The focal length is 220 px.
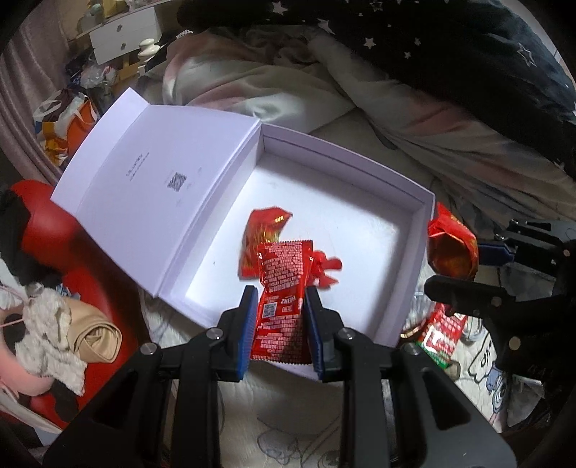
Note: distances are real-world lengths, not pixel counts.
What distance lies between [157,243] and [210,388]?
0.584 feet

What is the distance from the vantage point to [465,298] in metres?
0.086

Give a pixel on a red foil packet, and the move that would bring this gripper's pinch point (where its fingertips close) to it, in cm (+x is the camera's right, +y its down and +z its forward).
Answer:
(263, 227), offset (-1.9, -4.0, 9.7)

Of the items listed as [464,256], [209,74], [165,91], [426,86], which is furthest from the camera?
[165,91]

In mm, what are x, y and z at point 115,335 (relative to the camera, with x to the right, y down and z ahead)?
(-360, 222, 342)

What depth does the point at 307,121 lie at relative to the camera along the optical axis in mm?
266

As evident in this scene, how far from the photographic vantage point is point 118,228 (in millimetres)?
206

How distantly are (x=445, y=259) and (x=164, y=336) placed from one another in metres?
0.271

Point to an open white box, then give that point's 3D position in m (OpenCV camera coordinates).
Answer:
(407, 187), at (0.144, -0.052, 0.222)

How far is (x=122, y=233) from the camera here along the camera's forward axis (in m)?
0.203

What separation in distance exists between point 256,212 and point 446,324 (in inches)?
10.53

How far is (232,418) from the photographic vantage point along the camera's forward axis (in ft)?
0.586

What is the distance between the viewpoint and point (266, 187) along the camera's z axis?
0.271m

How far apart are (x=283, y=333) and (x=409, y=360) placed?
0.206ft

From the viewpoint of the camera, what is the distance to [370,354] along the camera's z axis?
6.6 centimetres

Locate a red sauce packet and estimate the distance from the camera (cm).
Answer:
(281,284), 12.1 cm

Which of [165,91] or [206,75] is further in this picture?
[165,91]

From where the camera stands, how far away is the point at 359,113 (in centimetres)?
32.8

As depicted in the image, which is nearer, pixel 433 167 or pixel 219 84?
pixel 219 84

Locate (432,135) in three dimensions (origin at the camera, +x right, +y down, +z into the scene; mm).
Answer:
(200, -130, 225)

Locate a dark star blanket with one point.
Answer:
(450, 54)
